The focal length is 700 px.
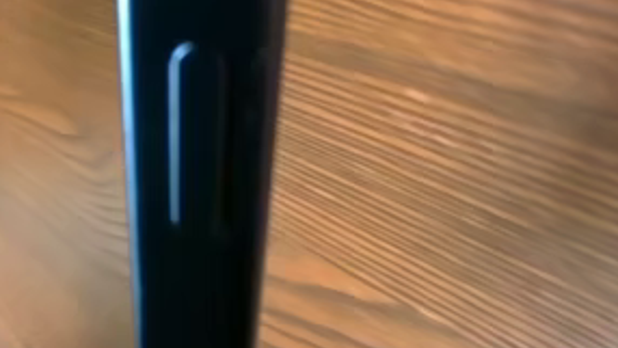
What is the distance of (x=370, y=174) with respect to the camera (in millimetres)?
281

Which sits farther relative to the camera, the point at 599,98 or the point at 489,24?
the point at 489,24

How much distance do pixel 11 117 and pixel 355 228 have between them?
341 millimetres

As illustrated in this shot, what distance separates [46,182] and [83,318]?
0.101 metres

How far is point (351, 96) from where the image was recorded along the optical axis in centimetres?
28.3

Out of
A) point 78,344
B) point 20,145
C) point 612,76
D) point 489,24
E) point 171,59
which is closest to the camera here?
point 171,59

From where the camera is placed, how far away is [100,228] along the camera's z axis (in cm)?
43.3

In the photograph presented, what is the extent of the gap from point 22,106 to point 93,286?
0.151 m

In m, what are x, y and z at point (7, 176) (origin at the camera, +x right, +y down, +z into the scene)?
(-0.239, 0.002, 0.528)

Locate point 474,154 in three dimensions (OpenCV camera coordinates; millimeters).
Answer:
(55, -7, 250)

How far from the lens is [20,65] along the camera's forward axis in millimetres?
493

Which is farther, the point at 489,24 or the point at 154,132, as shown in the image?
the point at 489,24

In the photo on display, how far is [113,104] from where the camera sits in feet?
1.337

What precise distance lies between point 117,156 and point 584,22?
0.274m

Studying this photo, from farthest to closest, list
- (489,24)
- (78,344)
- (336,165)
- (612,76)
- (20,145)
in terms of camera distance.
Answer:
(20,145) → (78,344) → (336,165) → (489,24) → (612,76)

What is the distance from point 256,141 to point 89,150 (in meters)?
0.408

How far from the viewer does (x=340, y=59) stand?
0.285 m

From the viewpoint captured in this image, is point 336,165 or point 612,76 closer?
point 612,76

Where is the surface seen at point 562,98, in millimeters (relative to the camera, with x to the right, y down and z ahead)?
(77, -23, 227)

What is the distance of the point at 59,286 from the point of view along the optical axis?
484 mm

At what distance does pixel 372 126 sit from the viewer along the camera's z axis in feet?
0.912

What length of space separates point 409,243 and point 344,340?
0.057m

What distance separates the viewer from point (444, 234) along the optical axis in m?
0.261
